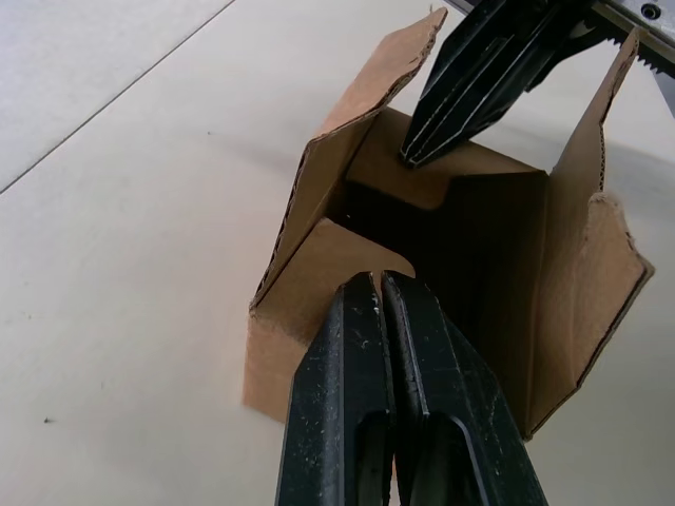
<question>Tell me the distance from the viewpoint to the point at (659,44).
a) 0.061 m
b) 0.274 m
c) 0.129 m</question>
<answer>c) 0.129 m</answer>
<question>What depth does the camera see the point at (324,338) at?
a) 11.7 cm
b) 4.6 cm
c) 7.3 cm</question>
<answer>c) 7.3 cm</answer>
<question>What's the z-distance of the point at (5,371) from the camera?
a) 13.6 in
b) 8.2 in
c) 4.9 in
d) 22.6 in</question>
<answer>c) 4.9 in</answer>
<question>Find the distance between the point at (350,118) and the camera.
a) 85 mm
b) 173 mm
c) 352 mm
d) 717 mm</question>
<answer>a) 85 mm</answer>
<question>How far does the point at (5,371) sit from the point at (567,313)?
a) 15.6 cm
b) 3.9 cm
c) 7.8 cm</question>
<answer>a) 15.6 cm</answer>
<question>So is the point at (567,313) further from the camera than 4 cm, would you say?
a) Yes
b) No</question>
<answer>a) Yes</answer>
